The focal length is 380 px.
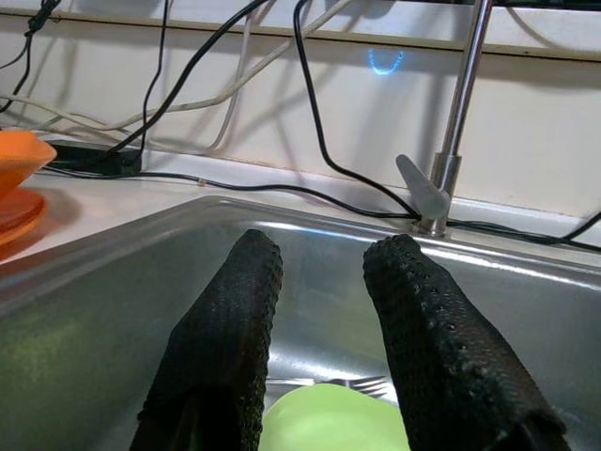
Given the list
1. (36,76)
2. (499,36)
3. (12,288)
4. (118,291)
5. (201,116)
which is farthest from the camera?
(36,76)

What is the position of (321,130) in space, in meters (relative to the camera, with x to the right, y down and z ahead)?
(0.023, -0.095, 0.392)

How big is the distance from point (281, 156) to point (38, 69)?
411 millimetres

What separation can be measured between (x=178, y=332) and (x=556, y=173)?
47.3 centimetres

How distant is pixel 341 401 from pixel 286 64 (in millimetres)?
393

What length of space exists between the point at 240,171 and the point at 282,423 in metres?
0.31

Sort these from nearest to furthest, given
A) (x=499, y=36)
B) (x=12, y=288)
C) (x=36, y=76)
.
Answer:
(x=12, y=288), (x=499, y=36), (x=36, y=76)

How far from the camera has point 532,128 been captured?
1.346 feet

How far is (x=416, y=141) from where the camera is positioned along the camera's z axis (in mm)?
450

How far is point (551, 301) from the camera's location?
1.133 ft

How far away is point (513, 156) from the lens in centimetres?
42.3

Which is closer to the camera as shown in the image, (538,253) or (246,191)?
(538,253)

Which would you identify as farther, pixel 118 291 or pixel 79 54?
pixel 79 54

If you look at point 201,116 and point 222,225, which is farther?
point 201,116

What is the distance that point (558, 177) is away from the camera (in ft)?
1.37

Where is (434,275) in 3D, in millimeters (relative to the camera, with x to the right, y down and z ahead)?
(28, 11, 78)

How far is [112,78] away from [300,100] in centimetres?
28.3

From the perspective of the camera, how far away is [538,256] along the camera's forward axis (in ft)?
1.22

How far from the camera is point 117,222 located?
33.9 cm

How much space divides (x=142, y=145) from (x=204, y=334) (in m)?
0.50

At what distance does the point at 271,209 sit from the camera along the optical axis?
42.9 cm

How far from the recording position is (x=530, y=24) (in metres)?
0.36

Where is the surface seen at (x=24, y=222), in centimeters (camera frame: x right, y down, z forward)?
(-19.8, 0.1, 26.9)
